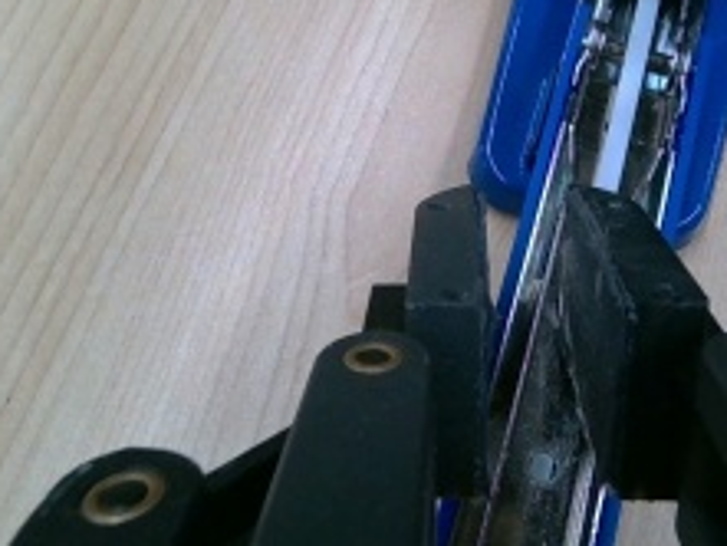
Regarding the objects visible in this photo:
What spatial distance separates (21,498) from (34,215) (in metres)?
0.056

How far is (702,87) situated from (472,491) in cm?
10.0

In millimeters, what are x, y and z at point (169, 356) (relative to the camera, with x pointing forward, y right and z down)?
(147, -37, 16)

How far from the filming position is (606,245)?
0.082 meters

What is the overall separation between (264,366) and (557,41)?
91mm

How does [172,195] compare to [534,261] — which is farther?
[172,195]

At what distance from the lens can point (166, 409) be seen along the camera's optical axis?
0.144m

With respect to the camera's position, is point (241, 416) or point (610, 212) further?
point (241, 416)

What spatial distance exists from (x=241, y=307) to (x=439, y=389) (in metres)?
0.075

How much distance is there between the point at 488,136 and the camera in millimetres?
142

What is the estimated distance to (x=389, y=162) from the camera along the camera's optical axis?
15.4 centimetres

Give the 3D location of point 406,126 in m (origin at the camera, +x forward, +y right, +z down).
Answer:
(0.156, 0.010, -0.032)

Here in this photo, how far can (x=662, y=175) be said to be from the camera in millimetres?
117

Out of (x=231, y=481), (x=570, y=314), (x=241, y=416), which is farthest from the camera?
(x=241, y=416)

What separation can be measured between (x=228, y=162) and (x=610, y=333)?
4.02 inches

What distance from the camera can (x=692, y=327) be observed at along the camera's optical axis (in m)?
0.071

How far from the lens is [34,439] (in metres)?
0.145

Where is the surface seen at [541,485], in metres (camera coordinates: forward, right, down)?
(0.090, 0.023, 0.027)

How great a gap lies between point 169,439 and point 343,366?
0.261 feet

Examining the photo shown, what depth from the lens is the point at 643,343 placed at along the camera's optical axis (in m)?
0.072

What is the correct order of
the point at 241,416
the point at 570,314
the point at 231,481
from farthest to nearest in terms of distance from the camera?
the point at 241,416, the point at 570,314, the point at 231,481

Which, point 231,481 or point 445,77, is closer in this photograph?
point 231,481

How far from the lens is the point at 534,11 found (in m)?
0.149
